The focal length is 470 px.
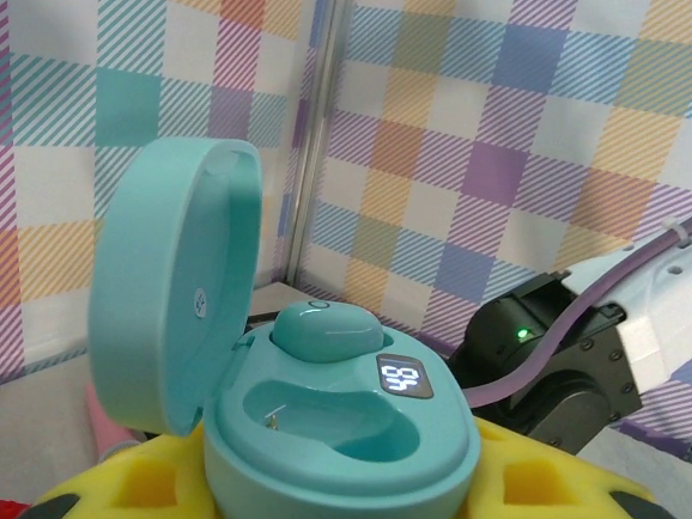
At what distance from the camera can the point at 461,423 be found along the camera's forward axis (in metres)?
0.066

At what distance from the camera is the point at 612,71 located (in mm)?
664

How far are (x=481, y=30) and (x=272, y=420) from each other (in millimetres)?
799

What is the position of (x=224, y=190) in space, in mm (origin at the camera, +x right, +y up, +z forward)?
(-23, 13, 88)

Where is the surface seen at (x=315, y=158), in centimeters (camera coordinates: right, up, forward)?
(-5.8, 19.2, 89.8)

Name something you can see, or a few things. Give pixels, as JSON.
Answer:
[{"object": "open teal case", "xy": [345, 444]}]

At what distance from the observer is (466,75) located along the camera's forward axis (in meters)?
0.760

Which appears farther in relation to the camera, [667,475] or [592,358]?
[667,475]

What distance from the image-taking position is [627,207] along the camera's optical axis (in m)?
0.686

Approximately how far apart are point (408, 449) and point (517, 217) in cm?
75.5

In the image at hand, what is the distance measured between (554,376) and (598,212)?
57.3cm

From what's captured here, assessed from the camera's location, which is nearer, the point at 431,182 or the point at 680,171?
the point at 680,171

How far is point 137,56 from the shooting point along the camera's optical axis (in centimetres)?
54.9

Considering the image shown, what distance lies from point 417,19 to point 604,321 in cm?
70.0

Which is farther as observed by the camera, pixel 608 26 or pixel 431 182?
pixel 431 182

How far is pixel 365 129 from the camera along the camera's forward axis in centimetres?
86.1

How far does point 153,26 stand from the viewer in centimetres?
55.5

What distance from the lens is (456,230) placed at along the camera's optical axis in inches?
32.06
